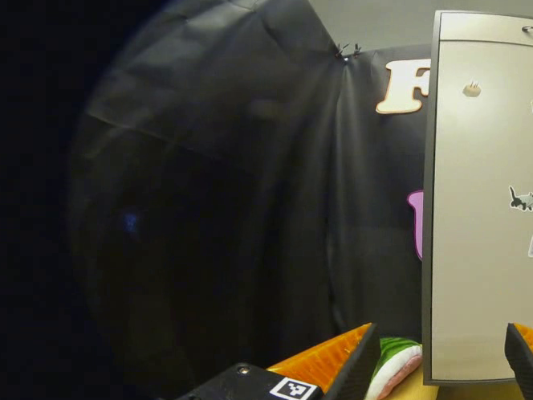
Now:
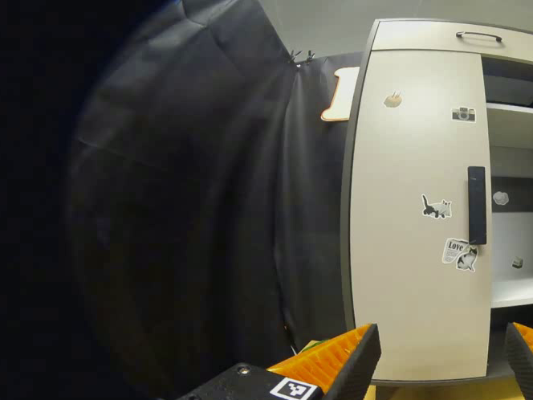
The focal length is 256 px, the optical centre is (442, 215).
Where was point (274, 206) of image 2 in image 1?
[326, 199]
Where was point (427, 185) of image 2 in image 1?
[512, 177]
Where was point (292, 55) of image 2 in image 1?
[339, 47]
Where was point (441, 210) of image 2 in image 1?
[529, 202]
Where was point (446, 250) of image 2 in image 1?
[532, 243]
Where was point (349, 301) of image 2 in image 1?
[428, 297]
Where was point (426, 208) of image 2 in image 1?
[513, 200]
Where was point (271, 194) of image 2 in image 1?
[324, 187]
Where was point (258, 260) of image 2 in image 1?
[310, 255]
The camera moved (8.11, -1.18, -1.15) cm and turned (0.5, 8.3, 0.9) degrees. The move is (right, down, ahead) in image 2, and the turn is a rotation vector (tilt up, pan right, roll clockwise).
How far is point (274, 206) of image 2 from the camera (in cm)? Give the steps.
Same point in image 1: (326, 199)
Lens distortion: too large to triangulate
Depth ~ 77.4 cm
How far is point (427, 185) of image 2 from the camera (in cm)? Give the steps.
Same point in image 1: (512, 177)
Lens distortion: too large to triangulate
Depth ~ 42.7 cm
